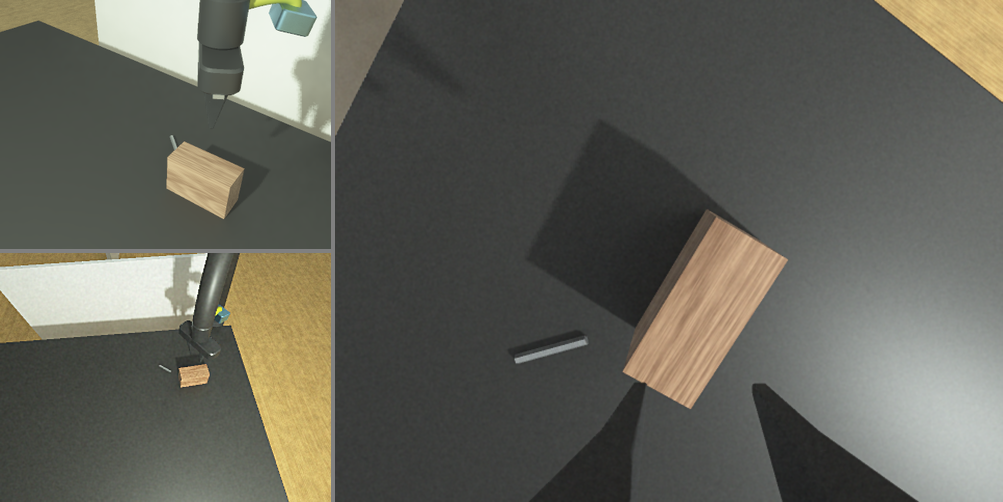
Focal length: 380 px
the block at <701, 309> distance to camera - 207 mm
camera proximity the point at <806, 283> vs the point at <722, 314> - The point at <722, 314>
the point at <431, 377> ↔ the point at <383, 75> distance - 217 mm
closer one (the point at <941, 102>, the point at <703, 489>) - The point at <941, 102>
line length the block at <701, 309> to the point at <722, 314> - 12 mm
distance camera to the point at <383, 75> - 253 mm
